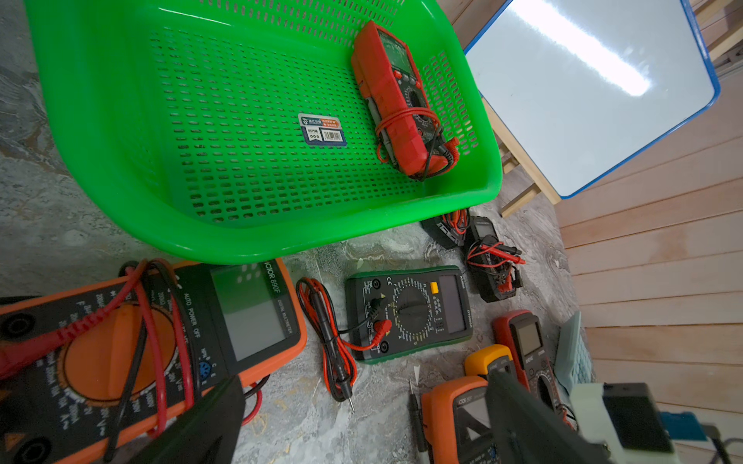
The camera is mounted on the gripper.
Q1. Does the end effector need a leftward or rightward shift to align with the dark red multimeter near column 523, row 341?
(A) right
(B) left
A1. A

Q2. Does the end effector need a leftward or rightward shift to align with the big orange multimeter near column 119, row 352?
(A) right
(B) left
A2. B

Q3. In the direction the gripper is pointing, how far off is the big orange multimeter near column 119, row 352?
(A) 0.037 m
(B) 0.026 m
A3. B

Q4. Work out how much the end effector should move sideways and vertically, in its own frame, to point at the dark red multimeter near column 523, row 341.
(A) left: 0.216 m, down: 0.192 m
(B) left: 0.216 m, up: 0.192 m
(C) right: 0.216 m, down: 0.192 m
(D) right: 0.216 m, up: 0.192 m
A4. C

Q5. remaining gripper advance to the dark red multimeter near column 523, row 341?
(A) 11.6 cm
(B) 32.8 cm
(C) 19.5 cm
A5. C

